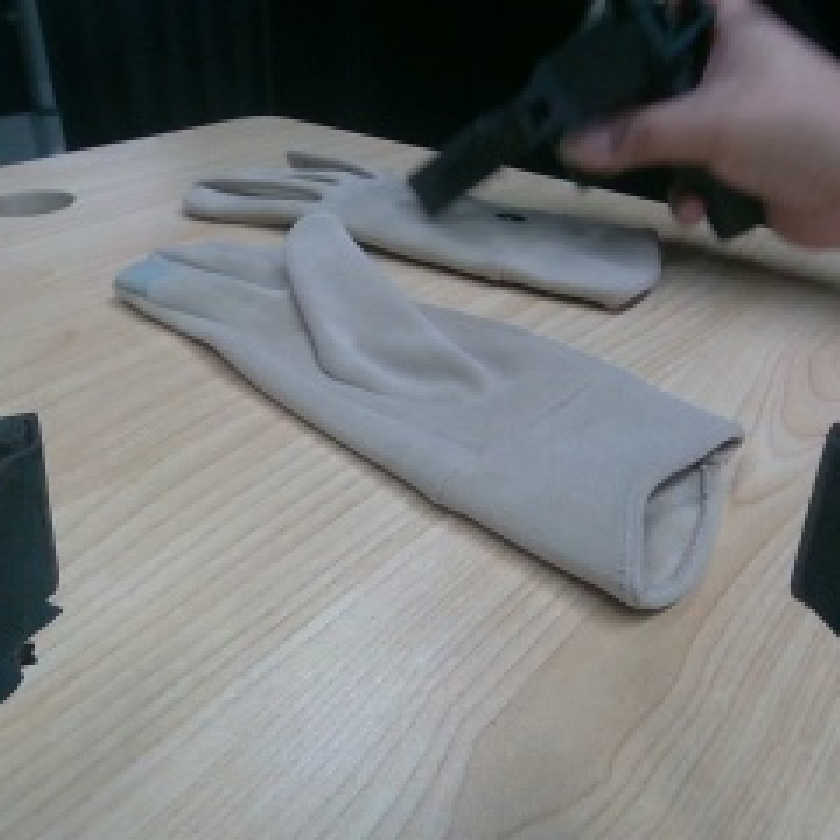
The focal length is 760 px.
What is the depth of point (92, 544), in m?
0.193
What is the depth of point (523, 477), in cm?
21.7
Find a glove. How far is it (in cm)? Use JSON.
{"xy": [561, 253], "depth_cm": 33.7}
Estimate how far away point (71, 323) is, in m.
0.298
